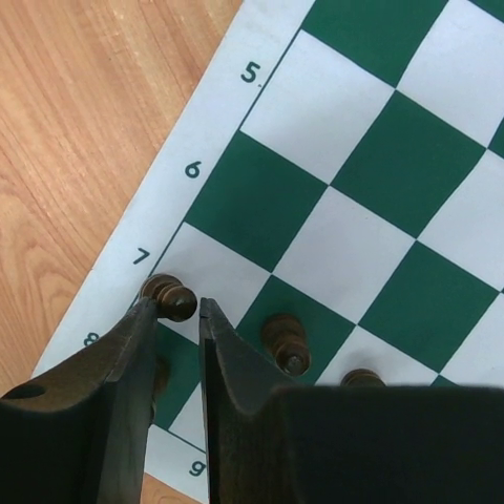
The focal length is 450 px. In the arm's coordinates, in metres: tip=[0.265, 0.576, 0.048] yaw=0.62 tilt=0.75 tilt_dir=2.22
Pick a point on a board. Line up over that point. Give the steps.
Board: at (393, 189)
Going straight down, the gripper lands at: (177, 308)
Gap right in the image ≈ 0.075 m
Gap up in the image ≈ 0.039 m
Image right, in the arm's axes = (cos(yaw), sin(yaw)) = (cos(0.62), sin(0.62)) = (0.814, 0.581)
Image up, in the arm's axes = (-sin(yaw), cos(yaw)) = (-0.581, 0.814)
Move = gap right · image right + gap up · image up = 0.075 · (0.814, 0.581) + 0.039 · (-0.581, 0.814) = (0.038, 0.075) m
Target = tip + move = (0.265, 0.576) + (0.038, 0.075) = (0.303, 0.651) m
Distance to move = √(0.038² + 0.075²) = 0.084 m
Lined up before the move (within 0.02 m)? 0.084 ≥ 0.02, so no
